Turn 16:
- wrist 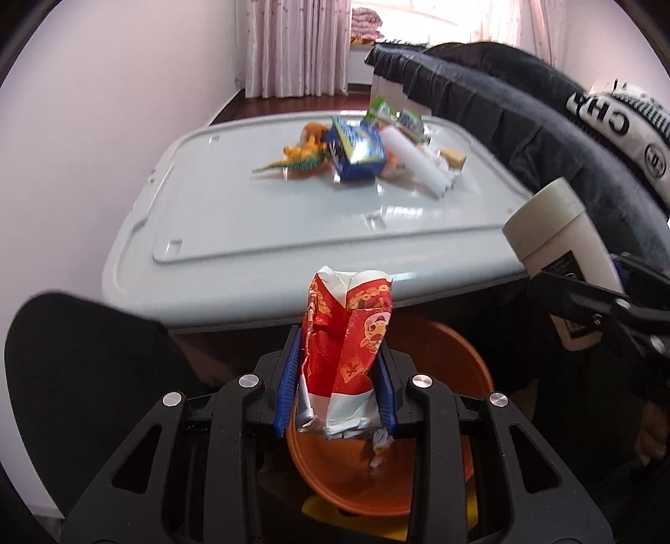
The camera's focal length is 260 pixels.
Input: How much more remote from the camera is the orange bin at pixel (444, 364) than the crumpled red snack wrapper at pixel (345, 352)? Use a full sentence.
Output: The distance from the camera to the orange bin at pixel (444, 364) exceeds that to the crumpled red snack wrapper at pixel (345, 352) by 22.1 centimeters.
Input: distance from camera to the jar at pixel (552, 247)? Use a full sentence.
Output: The depth of the jar at pixel (552, 247) is 8.7 centimeters.
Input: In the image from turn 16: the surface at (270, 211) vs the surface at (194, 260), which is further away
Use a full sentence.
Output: Out of the surface at (270, 211) and the surface at (194, 260), the one further from the camera is the surface at (270, 211).
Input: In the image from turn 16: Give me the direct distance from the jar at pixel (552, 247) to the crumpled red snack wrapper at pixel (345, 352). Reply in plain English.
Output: Straight-line distance, the jar at pixel (552, 247) to the crumpled red snack wrapper at pixel (345, 352): 10.4 centimeters.
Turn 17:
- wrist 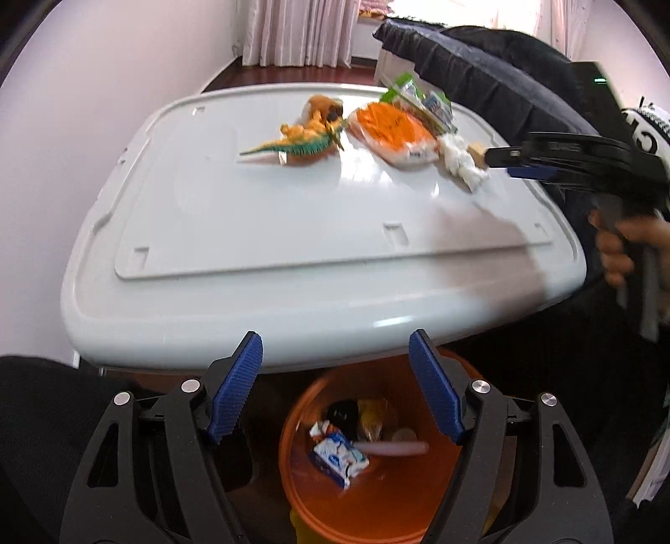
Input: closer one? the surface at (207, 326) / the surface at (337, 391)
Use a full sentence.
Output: When the surface at (207, 326) and the surface at (337, 391) are compared by distance to the camera, the closer is the surface at (207, 326).
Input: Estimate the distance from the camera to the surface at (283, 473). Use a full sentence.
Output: The camera depth at the surface at (283, 473) is 17.5 centimeters.
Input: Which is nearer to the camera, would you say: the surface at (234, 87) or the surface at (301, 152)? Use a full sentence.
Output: In this photo, of the surface at (234, 87) and the surface at (301, 152), the one closer to the camera is the surface at (301, 152).
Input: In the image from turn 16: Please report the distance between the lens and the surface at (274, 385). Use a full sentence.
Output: Measured from the camera, the surface at (274, 385) is 7.8 centimeters away.
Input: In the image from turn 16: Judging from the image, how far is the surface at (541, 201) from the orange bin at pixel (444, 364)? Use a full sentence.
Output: Going straight from the surface at (541, 201) to the orange bin at pixel (444, 364) covers 27.8 centimeters.
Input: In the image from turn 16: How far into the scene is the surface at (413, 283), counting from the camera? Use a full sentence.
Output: The distance from the camera to the surface at (413, 283) is 23.2 centimeters.
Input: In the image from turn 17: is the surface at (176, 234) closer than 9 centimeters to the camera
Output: No.
